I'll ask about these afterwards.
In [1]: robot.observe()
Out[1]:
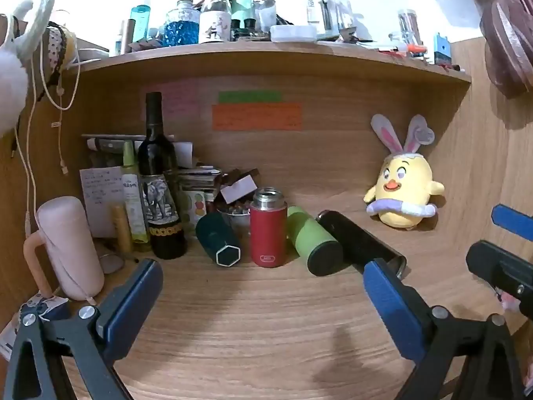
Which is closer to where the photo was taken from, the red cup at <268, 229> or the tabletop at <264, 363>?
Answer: The tabletop.
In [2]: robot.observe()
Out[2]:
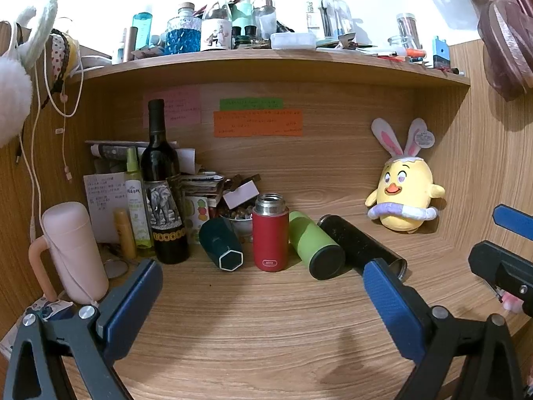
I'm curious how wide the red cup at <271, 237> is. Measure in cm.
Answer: 5.8 cm.
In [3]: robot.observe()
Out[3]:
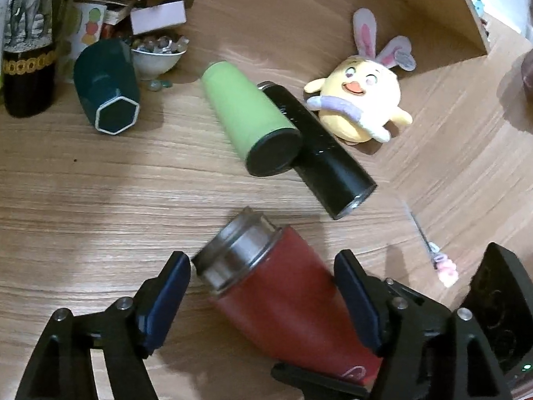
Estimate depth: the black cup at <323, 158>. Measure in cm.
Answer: 25.5 cm.
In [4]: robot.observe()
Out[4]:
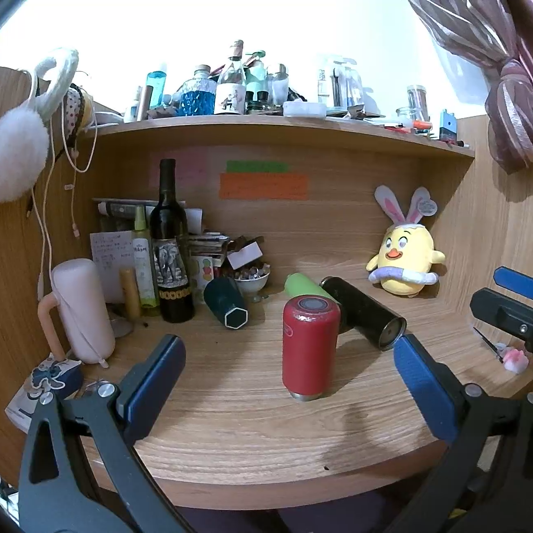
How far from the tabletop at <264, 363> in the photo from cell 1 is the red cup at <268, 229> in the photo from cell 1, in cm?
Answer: 20.4 cm.
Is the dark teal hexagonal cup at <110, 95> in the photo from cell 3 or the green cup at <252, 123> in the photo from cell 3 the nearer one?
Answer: The dark teal hexagonal cup.
